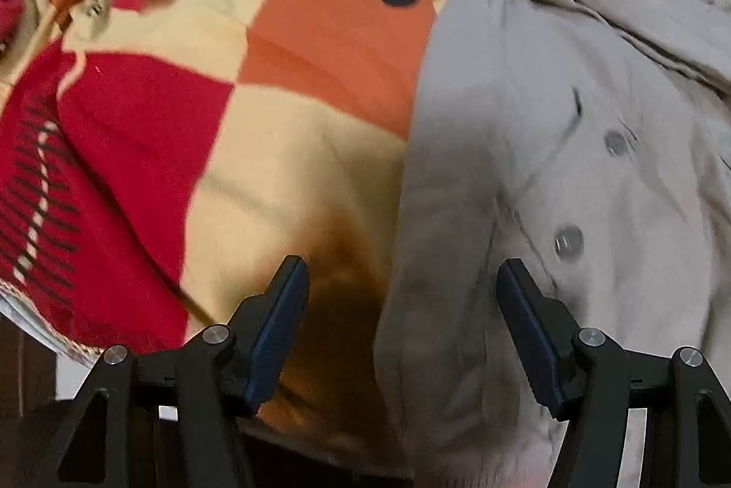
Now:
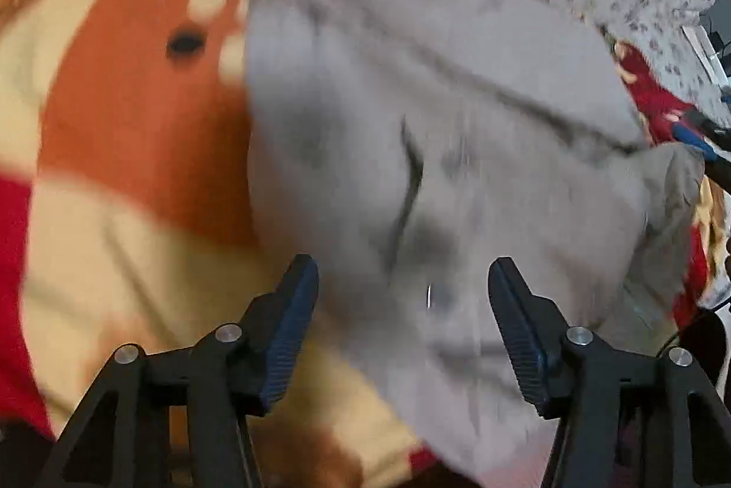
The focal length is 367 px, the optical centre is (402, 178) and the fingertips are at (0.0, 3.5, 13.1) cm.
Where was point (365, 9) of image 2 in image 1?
out of view
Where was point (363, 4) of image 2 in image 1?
out of view
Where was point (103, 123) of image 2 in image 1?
[316, 47]
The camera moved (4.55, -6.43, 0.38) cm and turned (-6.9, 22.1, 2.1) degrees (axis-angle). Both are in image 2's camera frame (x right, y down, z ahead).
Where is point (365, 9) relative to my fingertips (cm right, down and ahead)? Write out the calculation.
Same point in image 1: out of view, so can't triangulate
Depth: about 22.5 cm
Right of the camera: about -2.4 cm
Down from the camera: about -11.2 cm
Offset = (right, down, depth) - fingertips = (-2.4, -11.2, 22.5) - (0.0, 3.5, 13.1) = (-2.4, -14.7, 9.4) cm
Between the fingers? no
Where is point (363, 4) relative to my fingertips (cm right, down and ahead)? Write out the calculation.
Same point in image 1: out of view, so can't triangulate
Depth: about 22.3 cm
Right of the camera: about -2.6 cm
Down from the camera: about -11.5 cm
Offset = (right, down, depth) - fingertips = (-2.6, -11.5, 22.3) - (0.0, 3.5, 13.1) = (-2.6, -15.0, 9.2) cm
Between the fingers? no
